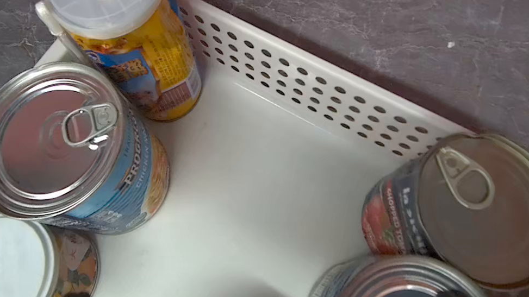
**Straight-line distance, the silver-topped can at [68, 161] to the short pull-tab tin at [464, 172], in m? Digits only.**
0.214

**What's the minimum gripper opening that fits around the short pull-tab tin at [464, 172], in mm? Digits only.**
22

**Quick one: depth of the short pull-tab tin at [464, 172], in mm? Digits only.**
193

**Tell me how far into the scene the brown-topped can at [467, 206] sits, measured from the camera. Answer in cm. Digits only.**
18.8

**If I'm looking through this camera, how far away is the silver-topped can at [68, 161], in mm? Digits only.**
203

